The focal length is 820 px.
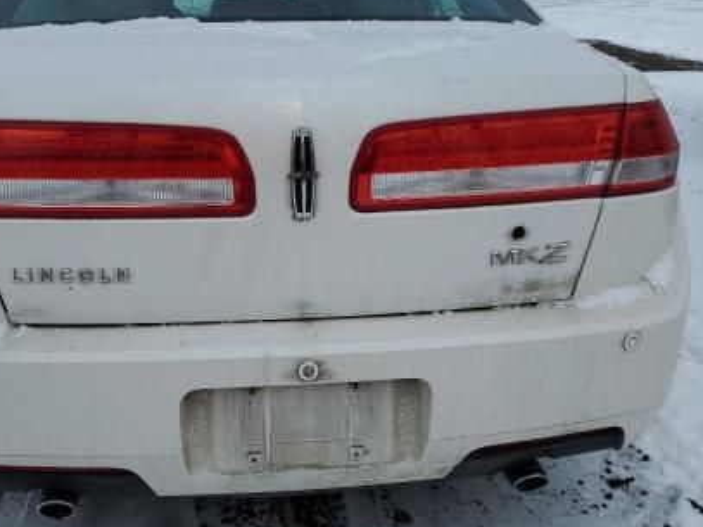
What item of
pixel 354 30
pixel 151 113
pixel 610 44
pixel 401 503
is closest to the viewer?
pixel 151 113

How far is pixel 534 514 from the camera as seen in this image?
85.0 inches

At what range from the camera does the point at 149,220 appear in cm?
140

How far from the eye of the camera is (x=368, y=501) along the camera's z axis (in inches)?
84.5

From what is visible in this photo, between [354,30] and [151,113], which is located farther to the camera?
[354,30]

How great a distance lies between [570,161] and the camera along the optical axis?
60.8 inches

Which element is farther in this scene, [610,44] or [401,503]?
[610,44]

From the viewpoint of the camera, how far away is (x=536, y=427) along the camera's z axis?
1.63 metres

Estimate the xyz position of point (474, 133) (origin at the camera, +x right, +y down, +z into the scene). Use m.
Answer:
(0.22, -0.23, 1.49)

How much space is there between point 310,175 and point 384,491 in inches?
43.0

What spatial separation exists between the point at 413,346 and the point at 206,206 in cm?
44

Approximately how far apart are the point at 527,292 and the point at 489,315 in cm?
9

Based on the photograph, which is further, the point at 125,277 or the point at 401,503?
the point at 401,503

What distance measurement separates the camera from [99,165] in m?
1.38

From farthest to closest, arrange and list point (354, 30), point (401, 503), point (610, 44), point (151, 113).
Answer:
point (610, 44) → point (401, 503) → point (354, 30) → point (151, 113)

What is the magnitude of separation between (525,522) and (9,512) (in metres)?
1.28

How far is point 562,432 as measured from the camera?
5.49 feet

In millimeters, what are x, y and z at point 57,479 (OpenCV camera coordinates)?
(-548, 403, 1519)

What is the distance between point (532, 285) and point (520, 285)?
25 mm

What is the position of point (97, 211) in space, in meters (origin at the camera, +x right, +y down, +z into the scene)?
(-0.44, -0.09, 1.39)

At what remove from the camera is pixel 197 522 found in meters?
2.02

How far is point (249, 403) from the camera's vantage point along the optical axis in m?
1.49

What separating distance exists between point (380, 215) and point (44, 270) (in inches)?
23.7
